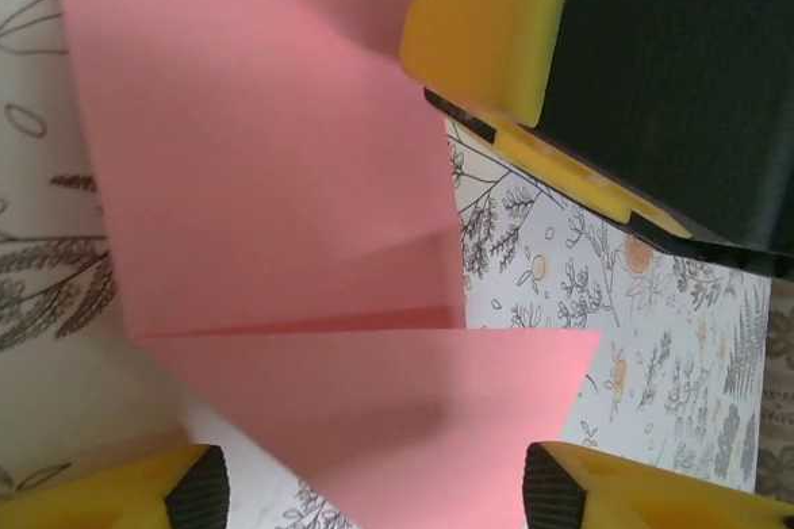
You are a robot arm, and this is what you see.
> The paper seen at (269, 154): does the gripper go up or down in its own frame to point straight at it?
up
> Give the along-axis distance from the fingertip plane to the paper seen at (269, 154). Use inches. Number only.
1.4
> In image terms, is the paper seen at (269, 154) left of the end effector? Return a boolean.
true
